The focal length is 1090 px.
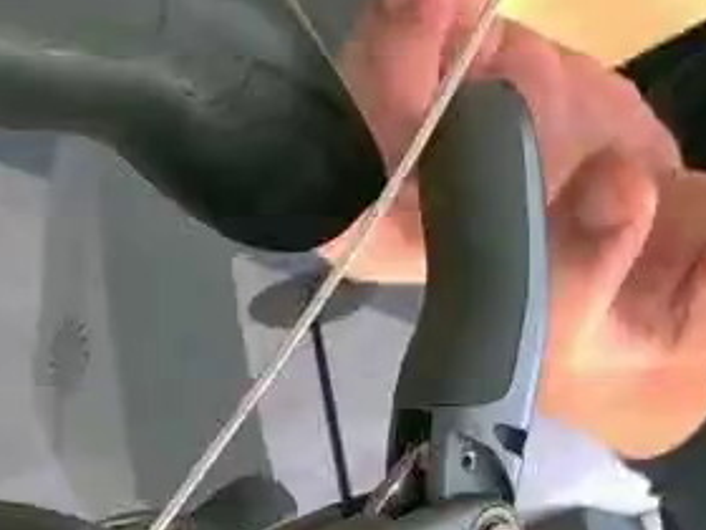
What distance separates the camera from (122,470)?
126.6 centimetres

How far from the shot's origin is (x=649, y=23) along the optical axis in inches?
23.23

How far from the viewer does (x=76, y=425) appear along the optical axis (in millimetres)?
1373

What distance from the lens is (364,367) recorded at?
10.056 ft

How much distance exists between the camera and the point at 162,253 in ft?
4.65

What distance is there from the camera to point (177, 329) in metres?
1.38
